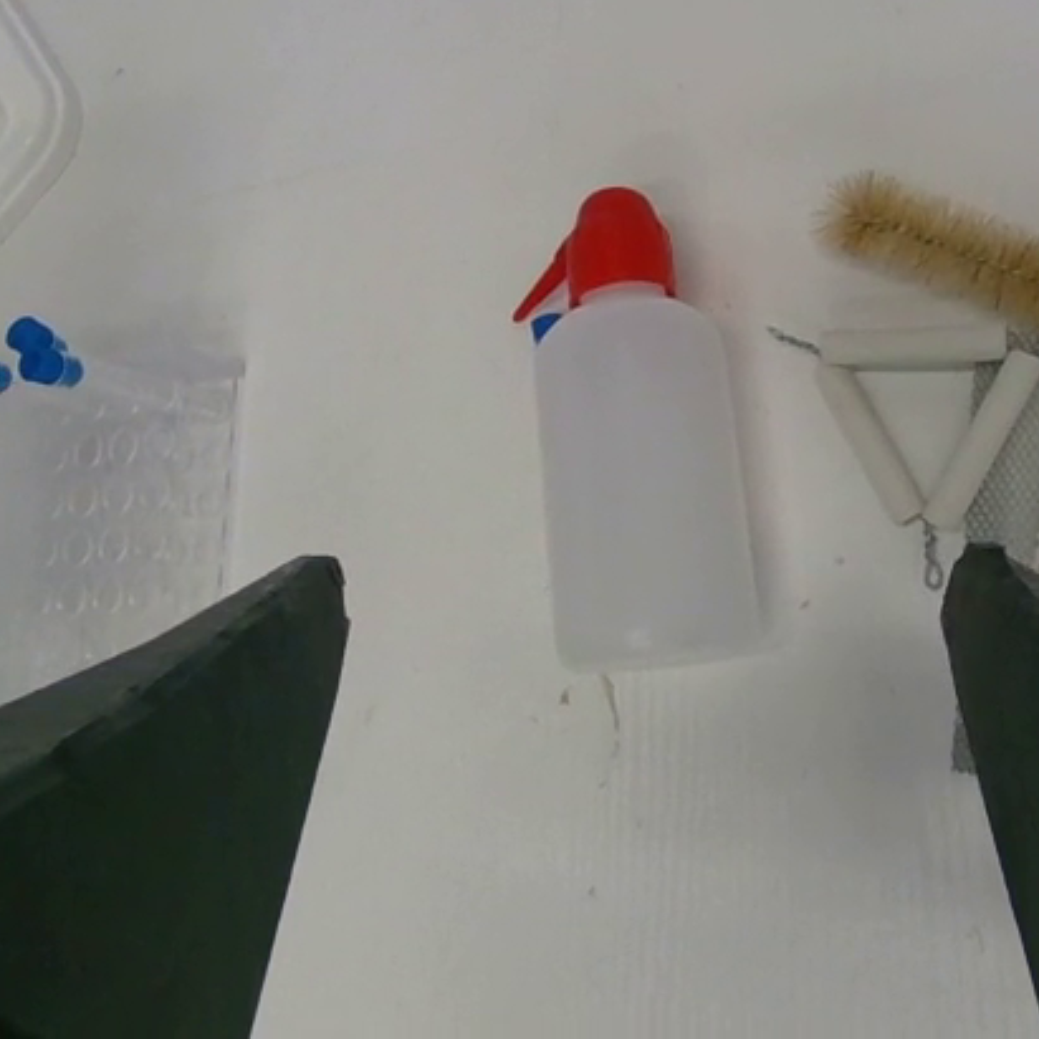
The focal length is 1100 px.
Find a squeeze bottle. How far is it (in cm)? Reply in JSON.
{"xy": [633, 393], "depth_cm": 31.4}
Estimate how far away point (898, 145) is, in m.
0.349
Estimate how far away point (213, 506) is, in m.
0.433
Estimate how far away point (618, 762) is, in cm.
34.5
